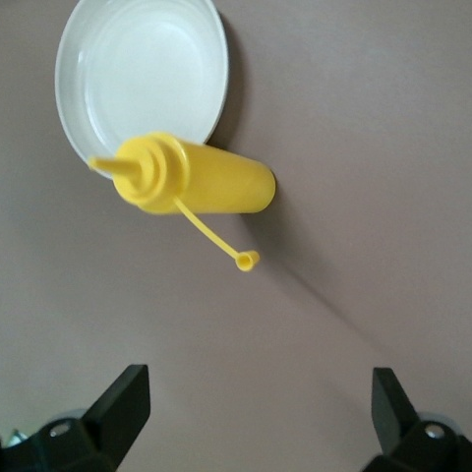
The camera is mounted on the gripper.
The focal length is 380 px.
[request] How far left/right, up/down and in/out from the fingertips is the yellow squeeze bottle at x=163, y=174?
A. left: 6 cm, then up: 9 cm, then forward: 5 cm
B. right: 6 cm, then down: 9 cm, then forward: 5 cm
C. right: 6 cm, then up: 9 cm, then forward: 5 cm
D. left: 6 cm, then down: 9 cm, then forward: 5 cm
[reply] A. left: 6 cm, then up: 9 cm, then forward: 5 cm
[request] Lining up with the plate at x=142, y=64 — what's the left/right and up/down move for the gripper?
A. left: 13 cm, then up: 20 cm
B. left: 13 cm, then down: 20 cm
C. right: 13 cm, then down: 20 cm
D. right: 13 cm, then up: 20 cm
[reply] A. left: 13 cm, then up: 20 cm
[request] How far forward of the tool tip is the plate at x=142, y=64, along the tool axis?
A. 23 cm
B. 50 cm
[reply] A. 23 cm
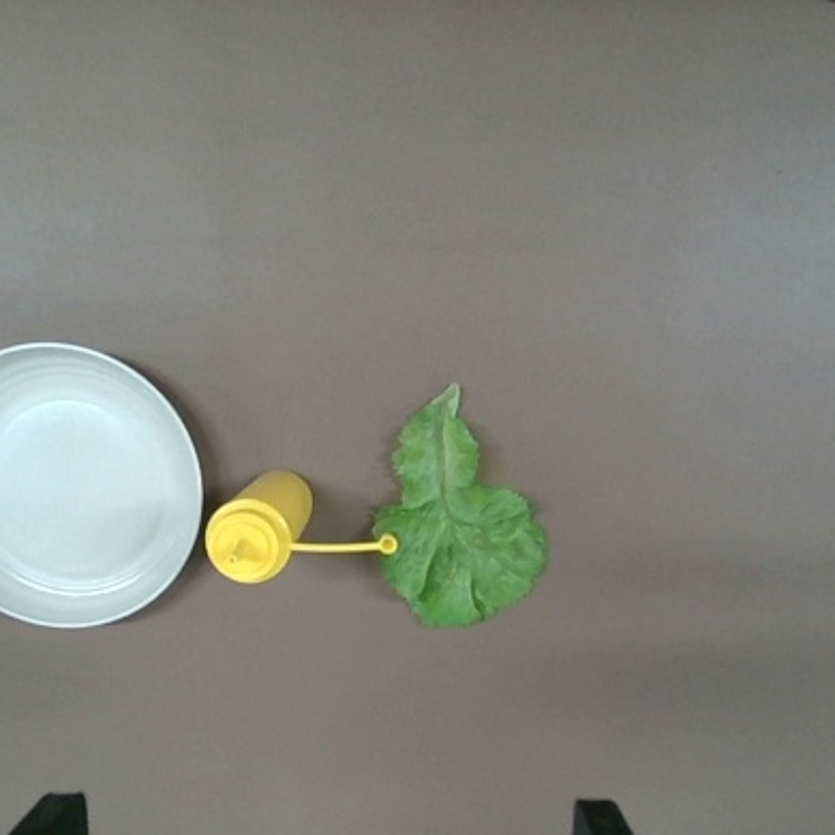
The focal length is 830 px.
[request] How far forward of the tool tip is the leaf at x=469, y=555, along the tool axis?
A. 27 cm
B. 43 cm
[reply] B. 43 cm
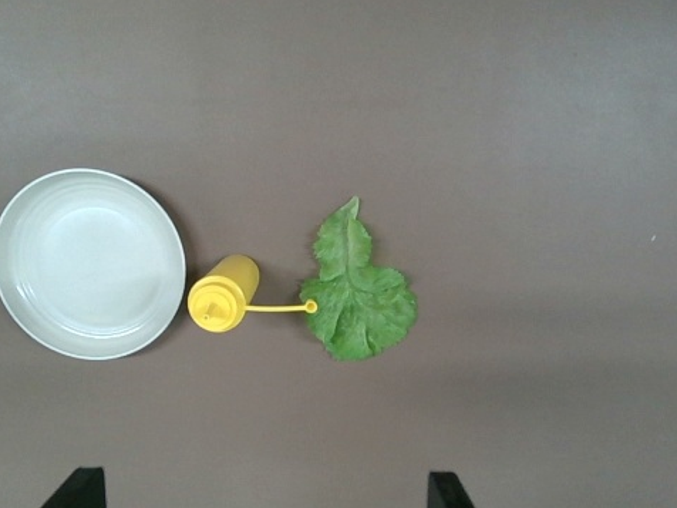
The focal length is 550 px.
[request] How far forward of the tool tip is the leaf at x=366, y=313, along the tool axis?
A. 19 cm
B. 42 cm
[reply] B. 42 cm
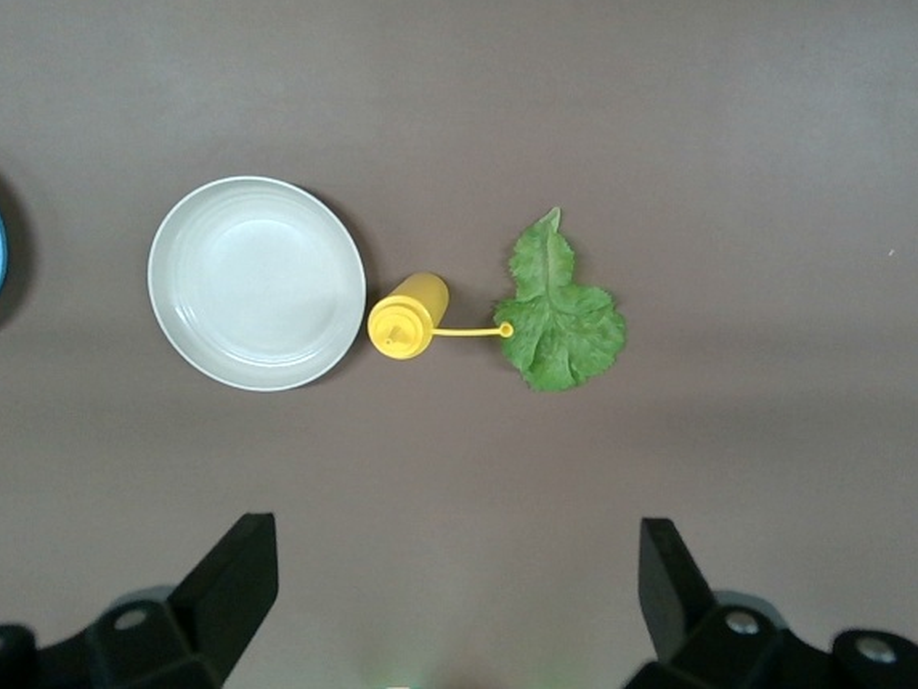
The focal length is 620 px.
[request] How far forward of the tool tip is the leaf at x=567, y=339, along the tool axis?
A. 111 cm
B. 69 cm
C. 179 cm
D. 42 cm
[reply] D. 42 cm
